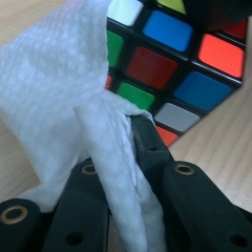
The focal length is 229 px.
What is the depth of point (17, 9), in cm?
14.4
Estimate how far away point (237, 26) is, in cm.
7.9
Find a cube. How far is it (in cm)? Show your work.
Pixel: (173, 67)
Opposite edges: (108, 71), (242, 74)
Span in the image = √((242 − 108)² + (74 − 71)²) = 134 px
True span ≈ 4.2 cm
Depth = focal length × true span ÷ span in the image = 229 × 4.2 ÷ 134 = 7.2 cm
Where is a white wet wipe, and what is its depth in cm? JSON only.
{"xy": [54, 89], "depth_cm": 8.1}
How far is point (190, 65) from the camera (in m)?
0.073
